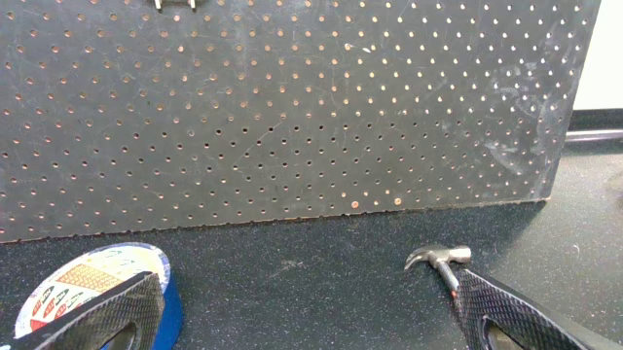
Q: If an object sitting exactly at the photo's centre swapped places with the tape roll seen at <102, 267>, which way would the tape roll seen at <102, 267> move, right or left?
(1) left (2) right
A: 2
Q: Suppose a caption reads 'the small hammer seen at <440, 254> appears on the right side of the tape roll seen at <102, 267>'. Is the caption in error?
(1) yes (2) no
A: 2
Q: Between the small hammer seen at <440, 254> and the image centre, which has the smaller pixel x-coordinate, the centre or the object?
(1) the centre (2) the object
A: 1
